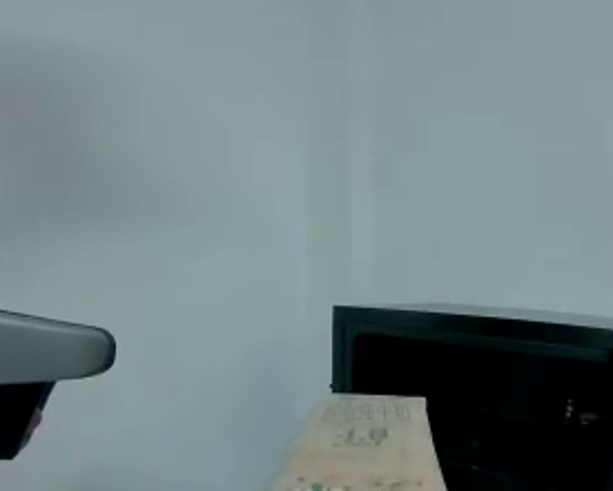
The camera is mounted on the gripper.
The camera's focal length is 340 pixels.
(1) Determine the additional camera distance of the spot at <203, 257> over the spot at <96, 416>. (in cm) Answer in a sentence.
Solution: That's about 20.1 centimeters.
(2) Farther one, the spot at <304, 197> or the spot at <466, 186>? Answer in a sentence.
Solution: The spot at <304, 197> is the farther one.
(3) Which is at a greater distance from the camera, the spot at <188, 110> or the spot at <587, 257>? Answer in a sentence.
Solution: The spot at <188, 110> lies farther out.
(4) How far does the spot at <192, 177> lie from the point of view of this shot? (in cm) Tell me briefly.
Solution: Close to 70.2 centimeters.
